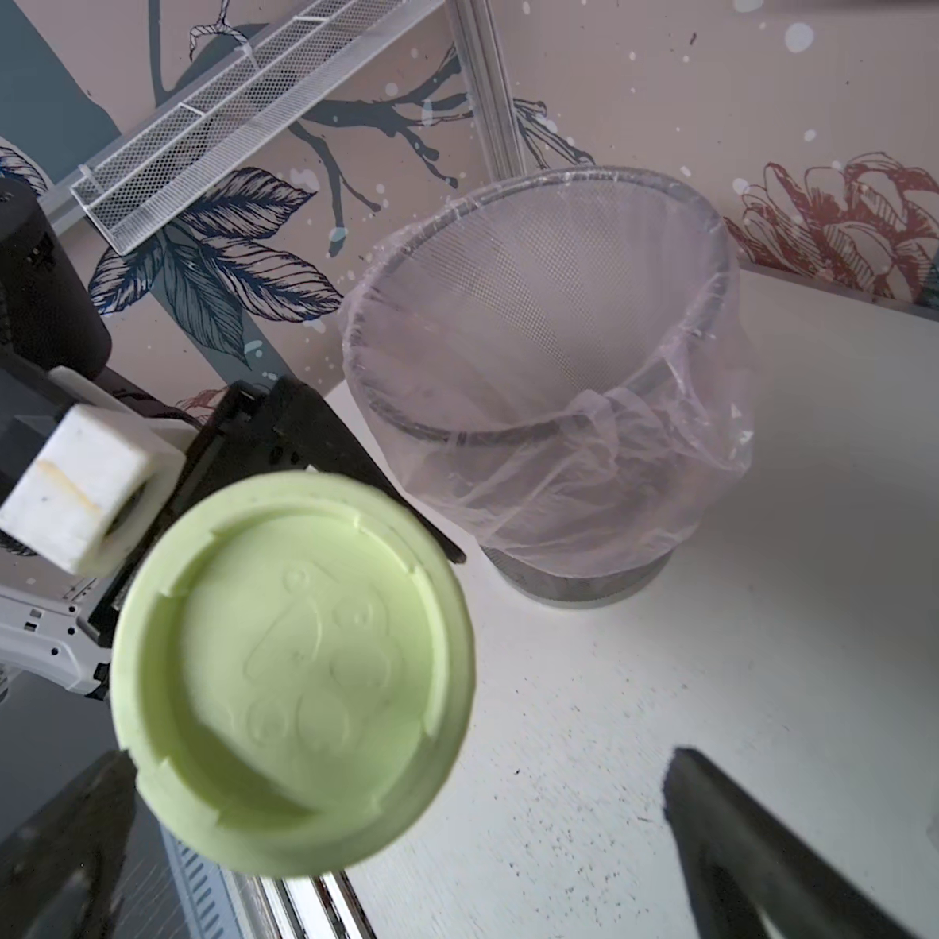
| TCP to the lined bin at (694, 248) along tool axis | 279 mm |
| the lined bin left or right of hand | right |
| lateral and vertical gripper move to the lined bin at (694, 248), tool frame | 175 mm right, 56 mm up |
